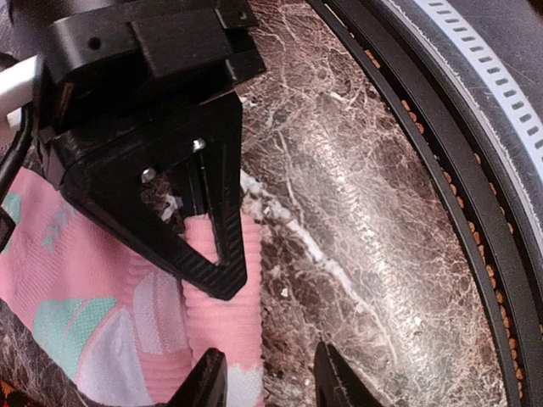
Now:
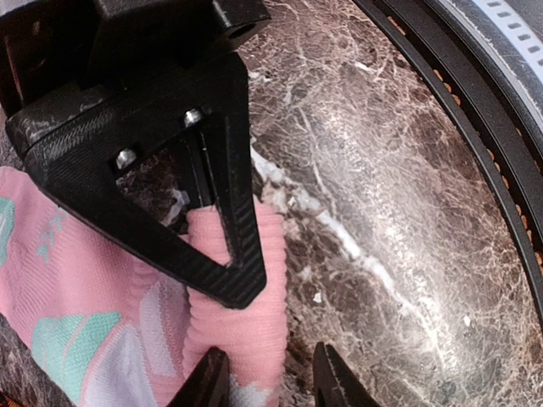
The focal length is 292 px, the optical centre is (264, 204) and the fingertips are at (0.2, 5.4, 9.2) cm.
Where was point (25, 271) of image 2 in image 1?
[29, 260]
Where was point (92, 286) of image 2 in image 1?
[92, 274]
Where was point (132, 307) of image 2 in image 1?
[127, 293]
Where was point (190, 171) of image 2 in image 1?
[187, 184]
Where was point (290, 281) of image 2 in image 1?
[263, 277]
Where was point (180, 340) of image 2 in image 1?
[168, 322]
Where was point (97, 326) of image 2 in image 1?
[96, 308]
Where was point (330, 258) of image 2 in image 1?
[297, 259]
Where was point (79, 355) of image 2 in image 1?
[78, 333]
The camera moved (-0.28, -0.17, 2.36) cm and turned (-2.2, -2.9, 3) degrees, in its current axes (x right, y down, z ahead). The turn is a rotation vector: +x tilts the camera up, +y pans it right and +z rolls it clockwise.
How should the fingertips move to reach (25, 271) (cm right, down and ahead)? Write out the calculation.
Match in image 1: (29, 260)
Lens distortion: too large to triangulate
Estimated depth ≈ 11.9 cm
Right of the camera ≈ -13.1 cm
Down from the camera ≈ 3.7 cm
Offset = (right, down, depth) − fingertips = (-13.1, 3.7, 11.9) − (0.2, 5.4, 9.2) = (-13.3, -1.7, 2.7) cm
Between the fingers? no
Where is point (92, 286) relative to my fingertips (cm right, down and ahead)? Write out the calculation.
Match in image 1: (92, 274)
Lens distortion: large, but it mostly cancels out here
With the camera's turn undone = (92, 274) rotated by (2.2, 2.9, -3) degrees = (116, 269)
Disparity in x = 116 − 92 = 24 px
Pixels from centre = 116 − 264 = -148 px
Depth = (focal length × move right − pixels from centre × move ahead) / disparity = (292 × (-0.28) − (-148) × 2.36) / 24 = (-81.76 − (-349.28)) / 24 = 267.52 / 24 = 11.1 cm
Right of the camera ≈ -7.7 cm
Down from the camera ≈ 3.6 cm
Offset = (right, down, depth) − fingertips = (-7.7, 3.6, 11.1) − (0.2, 5.4, 9.2) = (-7.9, -1.8, 1.9) cm
Between the fingers? no
